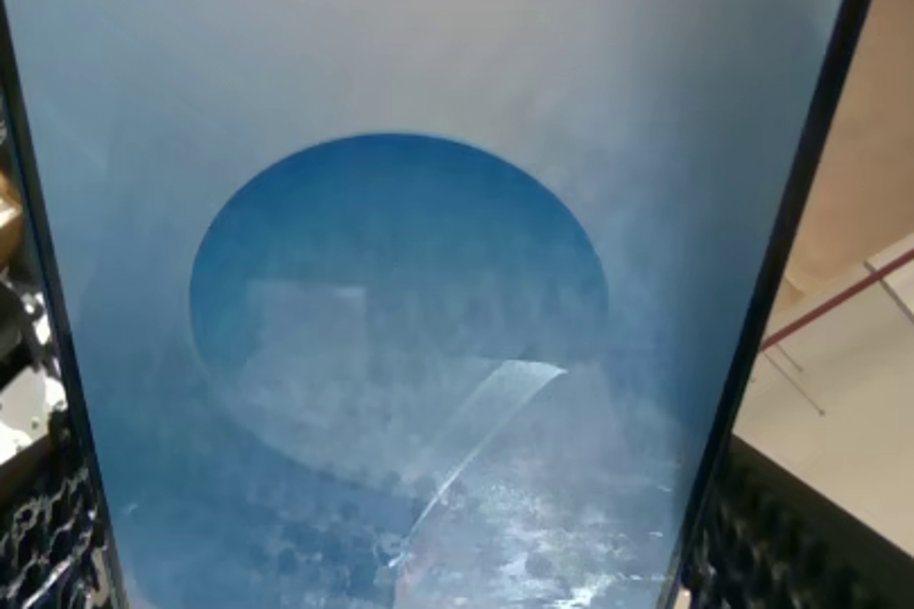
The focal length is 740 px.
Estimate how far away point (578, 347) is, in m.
0.081
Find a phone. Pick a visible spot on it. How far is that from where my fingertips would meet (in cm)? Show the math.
Where the fingertips would meet: pixel (388, 469), depth: about 9.5 cm
Phone: pixel (424, 46), depth: about 6.9 cm
Forward = object depth - fingertip depth = 6.9 - 9.5 = -2.6 cm
Right of the fingertips: about 0.4 cm
Down from the fingertips: about -4.9 cm
Straight-line distance = sqrt(forward^2 + right^2 + down^2) = sqrt((-2.6)^2 + 0.4^2 + (-4.9)^2) = 5.6 cm
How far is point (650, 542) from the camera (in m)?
0.093
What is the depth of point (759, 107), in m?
0.070
